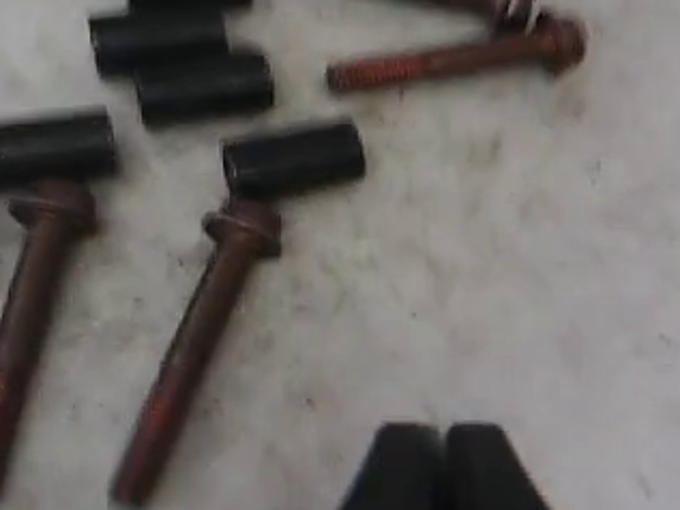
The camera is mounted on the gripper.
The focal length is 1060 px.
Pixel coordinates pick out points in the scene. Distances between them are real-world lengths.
dist the spot at pixel <554, 485> to the spot at pixel <543, 391>?
2.2 cm
dist the spot at pixel <509, 43> to the spot at pixel <507, 18>?
0.7 cm
dist the spot at pixel <247, 322> to the spot at pixel <348, 253>?
Options: 3.0 cm | 4.6 cm
3.0 cm
Could you check if the spot at pixel <543, 391> is closer to the camera than 10 cm?
Options: Yes | No
No
